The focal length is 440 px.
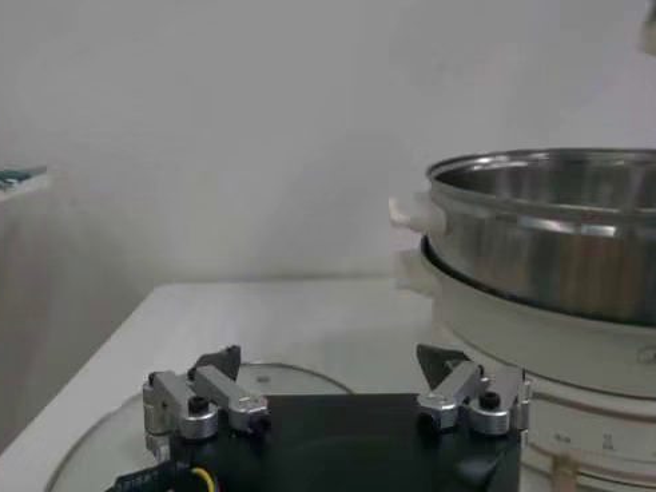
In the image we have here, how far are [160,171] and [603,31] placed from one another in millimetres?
678

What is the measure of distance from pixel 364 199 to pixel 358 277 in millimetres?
132

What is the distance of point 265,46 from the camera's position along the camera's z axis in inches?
25.03

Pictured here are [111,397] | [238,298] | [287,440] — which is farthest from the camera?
[238,298]

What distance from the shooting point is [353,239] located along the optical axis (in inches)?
28.78

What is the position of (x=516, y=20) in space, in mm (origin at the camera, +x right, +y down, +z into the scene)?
(259, -310, 616)

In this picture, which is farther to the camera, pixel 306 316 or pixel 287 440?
pixel 306 316

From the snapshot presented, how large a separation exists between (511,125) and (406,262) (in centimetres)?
36.4

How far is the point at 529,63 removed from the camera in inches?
24.98

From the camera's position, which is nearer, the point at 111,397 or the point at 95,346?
the point at 111,397

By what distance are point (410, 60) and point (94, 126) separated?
0.498m

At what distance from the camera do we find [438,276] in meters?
0.381

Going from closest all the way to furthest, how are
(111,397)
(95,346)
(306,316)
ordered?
(111,397), (306,316), (95,346)

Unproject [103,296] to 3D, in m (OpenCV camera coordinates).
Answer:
(-0.408, 0.091, 0.774)

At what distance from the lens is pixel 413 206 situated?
0.390 m

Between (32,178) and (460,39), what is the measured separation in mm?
616

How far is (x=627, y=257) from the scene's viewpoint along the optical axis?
10.60 inches

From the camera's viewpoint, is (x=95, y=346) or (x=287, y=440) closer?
(x=287, y=440)

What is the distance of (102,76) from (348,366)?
1.844ft

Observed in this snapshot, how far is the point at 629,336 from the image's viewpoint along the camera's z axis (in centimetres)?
28.4

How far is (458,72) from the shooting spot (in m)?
0.640

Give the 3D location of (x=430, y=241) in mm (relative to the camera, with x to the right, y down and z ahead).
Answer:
(94, -4, 410)

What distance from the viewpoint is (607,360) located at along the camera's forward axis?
297 millimetres
